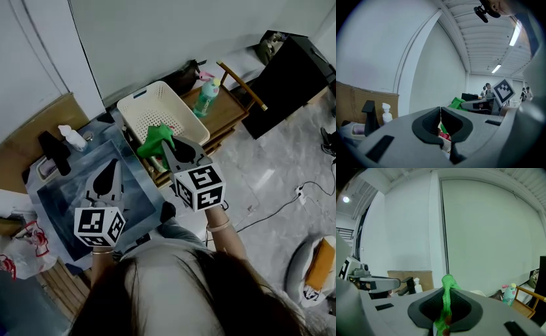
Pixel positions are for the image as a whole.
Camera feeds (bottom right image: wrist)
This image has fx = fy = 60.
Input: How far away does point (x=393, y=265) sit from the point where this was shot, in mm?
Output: approx. 568 mm
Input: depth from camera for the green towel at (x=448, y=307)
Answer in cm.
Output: approx. 8.2 cm
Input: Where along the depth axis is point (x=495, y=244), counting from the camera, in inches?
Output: approx. 21.8 in
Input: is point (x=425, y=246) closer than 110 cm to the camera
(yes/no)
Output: yes
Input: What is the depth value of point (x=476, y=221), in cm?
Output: approx. 61.4 cm
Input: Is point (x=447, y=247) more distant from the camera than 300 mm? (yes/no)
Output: yes
